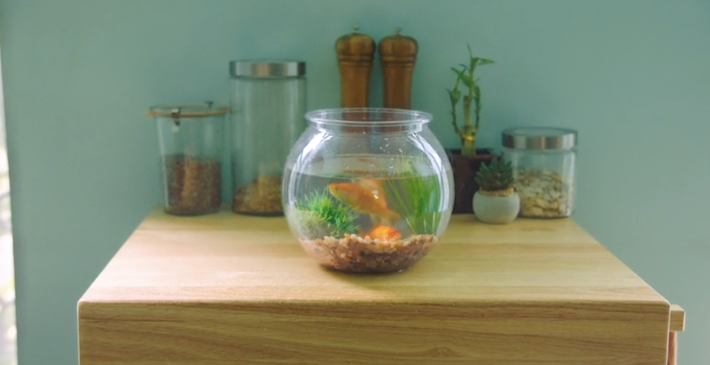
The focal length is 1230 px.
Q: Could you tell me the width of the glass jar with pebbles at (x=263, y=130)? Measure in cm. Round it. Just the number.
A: 9
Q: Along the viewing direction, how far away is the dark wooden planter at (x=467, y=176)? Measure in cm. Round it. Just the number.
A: 170
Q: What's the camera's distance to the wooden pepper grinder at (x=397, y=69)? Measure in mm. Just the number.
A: 1691
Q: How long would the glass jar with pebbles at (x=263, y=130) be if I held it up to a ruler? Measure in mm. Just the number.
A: 214
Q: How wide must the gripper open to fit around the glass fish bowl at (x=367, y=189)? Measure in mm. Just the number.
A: 203
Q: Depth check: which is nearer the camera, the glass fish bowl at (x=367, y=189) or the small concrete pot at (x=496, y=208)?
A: glass fish bowl
